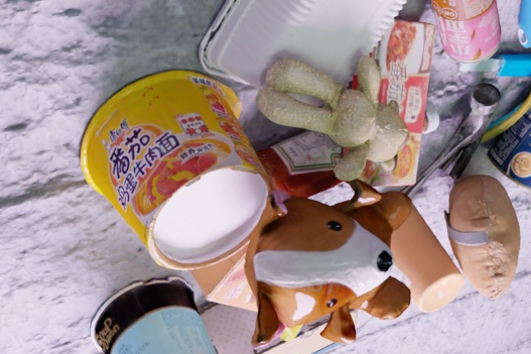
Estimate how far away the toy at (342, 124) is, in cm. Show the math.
Edge pixels: (258, 108), (398, 108)
True size: about 11.4 cm
Size in pixels = 398 - 258 = 140 px
Focal length: about 920 px
Depth = focal length * true size / size in pixels = 920 * 11.4 / 140 = 74.9 cm
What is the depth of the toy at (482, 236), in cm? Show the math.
Edge pixels: (467, 176), (499, 297)
True size: about 14.3 cm
Size in pixels = sqrt((499 - 467)^2 + (297 - 176)^2) = 125 px
Depth = focal length * true size / size in pixels = 920 * 14.3 / 125 = 105.2 cm
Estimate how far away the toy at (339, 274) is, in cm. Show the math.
Edge pixels: (251, 288), (409, 290)
True size: about 13.0 cm
Size in pixels = sqrt((409 - 251)^2 + (290 - 288)^2) = 158 px
Depth = focal length * true size / size in pixels = 920 * 13.0 / 158 = 75.7 cm
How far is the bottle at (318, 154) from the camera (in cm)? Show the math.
Edge pixels: (259, 153), (434, 125)
True size: about 17.0 cm
Size in pixels = sqrt((434 - 259)^2 + (153 - 125)^2) = 177 px
Depth = focal length * true size / size in pixels = 920 * 17.0 / 177 = 88.4 cm
